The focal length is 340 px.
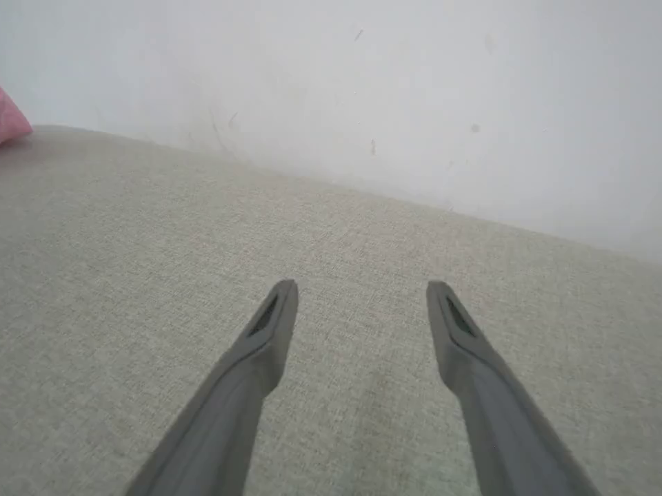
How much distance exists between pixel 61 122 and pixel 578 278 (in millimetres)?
942

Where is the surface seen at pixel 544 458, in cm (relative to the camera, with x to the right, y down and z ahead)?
(3.6, 3.6, 5.1)

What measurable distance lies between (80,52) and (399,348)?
751mm

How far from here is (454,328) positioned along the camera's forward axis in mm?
86

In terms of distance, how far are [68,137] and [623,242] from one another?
67.7cm

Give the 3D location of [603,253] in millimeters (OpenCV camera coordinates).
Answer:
(213, 4, 244)

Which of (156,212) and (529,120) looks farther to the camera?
(529,120)

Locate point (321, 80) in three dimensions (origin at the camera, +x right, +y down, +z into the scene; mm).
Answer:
(-11, -212, 448)

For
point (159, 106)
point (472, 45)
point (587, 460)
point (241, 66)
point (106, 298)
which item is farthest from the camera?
point (159, 106)

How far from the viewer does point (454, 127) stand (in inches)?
15.71

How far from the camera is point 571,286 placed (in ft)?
0.67

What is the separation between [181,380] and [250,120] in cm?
45.9

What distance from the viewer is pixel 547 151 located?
1.186 ft

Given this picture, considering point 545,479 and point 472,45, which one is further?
point 472,45

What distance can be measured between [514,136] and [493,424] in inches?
15.39

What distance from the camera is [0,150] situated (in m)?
0.40

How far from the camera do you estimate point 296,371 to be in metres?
0.15

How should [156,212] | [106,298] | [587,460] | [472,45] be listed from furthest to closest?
1. [472,45]
2. [156,212]
3. [106,298]
4. [587,460]

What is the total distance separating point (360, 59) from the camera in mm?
414

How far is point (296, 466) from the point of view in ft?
0.38

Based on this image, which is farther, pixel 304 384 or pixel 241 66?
pixel 241 66

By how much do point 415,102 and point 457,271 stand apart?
0.881ft

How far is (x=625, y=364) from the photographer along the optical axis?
149 mm
